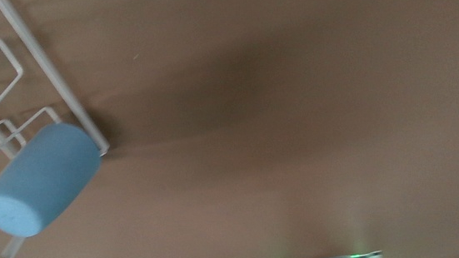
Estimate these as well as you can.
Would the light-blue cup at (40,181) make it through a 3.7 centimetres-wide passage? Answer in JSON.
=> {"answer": false}
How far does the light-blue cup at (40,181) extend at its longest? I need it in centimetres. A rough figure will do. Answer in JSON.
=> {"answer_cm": 12}
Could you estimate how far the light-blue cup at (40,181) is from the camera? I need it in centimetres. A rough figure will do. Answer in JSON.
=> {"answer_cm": 30}
